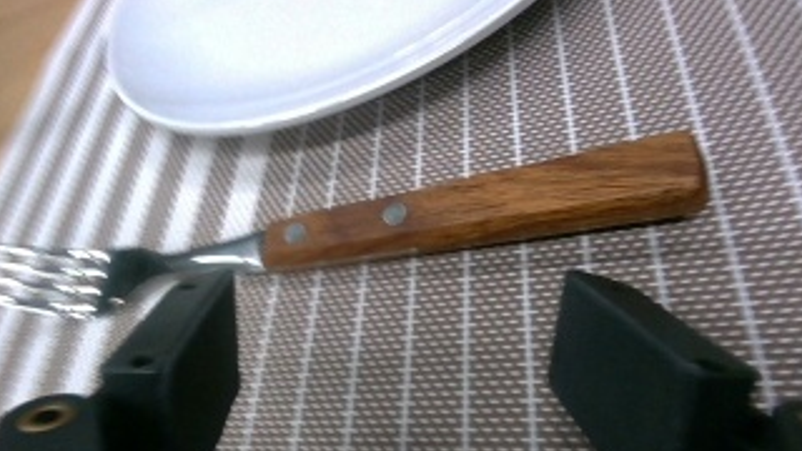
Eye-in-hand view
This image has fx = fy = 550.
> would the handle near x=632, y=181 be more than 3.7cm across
No
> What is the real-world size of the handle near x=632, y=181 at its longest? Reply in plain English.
The length of the handle near x=632, y=181 is about 9.7cm.
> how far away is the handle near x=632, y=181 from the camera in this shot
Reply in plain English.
The handle near x=632, y=181 lies at roughly 10.4cm from the camera.
